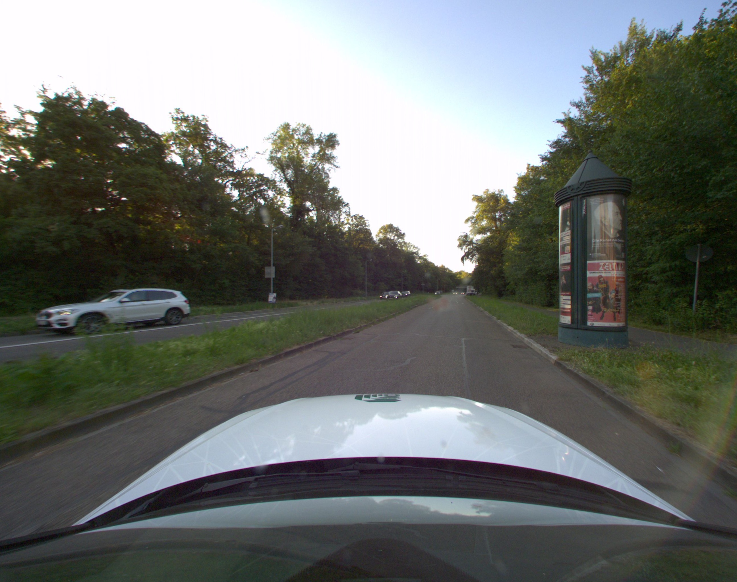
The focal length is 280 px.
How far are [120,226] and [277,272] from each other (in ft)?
53.0

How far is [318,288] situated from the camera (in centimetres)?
4114

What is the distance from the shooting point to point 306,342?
7.75 metres

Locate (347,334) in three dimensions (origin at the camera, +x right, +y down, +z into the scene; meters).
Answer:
(-1.00, 1.67, 10.33)

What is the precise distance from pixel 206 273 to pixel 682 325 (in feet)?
95.2

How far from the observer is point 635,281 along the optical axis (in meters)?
13.0

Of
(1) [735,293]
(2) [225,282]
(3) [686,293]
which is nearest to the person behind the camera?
(1) [735,293]

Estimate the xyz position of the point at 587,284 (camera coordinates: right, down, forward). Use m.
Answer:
(5.72, -0.12, 7.38)

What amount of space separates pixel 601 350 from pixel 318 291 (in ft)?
123

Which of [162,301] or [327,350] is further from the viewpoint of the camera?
[162,301]

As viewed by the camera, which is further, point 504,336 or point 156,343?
point 504,336

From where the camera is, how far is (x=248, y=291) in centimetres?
2841

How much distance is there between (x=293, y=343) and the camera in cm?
733

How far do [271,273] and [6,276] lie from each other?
50.8 feet

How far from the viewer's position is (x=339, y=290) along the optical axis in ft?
162

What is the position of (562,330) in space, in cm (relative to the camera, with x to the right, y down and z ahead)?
(541, 116, 790)

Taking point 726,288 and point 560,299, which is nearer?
point 560,299

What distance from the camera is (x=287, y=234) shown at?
29.6 meters

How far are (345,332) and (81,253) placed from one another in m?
24.5

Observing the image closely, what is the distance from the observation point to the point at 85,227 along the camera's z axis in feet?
53.5

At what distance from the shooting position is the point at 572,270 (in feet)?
25.0

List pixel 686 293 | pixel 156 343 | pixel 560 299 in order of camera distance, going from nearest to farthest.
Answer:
pixel 156 343 < pixel 560 299 < pixel 686 293

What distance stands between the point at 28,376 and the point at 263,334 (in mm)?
4043
